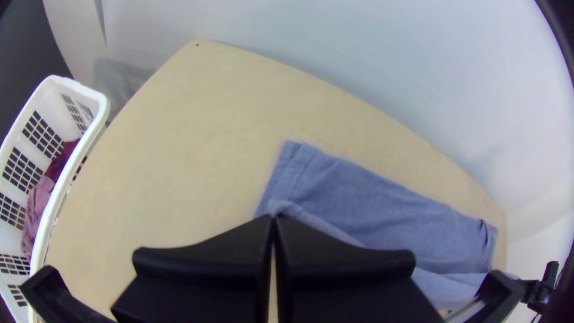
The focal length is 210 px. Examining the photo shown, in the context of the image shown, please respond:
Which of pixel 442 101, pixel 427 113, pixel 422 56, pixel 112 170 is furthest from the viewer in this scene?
pixel 427 113

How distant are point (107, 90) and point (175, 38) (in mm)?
587

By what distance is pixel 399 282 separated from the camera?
39mm

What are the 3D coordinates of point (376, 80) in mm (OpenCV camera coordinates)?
(204, -167, 344)

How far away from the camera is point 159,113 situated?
0.894 ft

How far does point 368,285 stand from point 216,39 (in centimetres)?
46.0

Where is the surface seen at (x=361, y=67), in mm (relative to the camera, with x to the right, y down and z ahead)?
(168, -186, 333)

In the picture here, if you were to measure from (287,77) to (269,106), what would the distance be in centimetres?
8.5

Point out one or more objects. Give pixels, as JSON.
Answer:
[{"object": "dark red cloth", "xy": [61, 163]}, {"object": "mauve cloth", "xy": [37, 206]}, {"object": "white basket", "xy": [92, 108]}]

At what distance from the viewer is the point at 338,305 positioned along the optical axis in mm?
35

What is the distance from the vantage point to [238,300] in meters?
0.04

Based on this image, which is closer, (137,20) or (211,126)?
(211,126)

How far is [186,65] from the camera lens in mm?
325

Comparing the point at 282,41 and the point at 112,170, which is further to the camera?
the point at 282,41

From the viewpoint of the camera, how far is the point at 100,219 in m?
0.19

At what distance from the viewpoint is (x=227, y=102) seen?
0.994 ft

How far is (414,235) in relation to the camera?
10.11 inches

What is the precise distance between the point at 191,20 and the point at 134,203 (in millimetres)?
373
